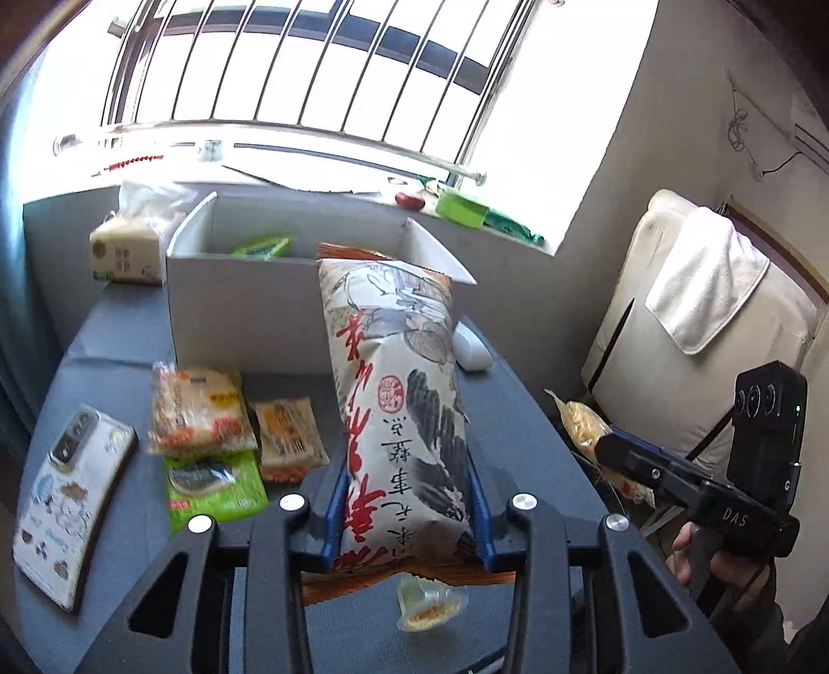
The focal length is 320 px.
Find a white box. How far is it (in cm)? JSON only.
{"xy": [243, 314], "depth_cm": 23.5}
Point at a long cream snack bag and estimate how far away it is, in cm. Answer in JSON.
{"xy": [387, 312], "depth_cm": 11.5}
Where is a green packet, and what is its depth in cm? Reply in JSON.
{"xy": [223, 488], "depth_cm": 17.7}
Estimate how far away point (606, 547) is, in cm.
5.5
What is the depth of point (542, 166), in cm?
70.8
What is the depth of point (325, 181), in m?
0.496
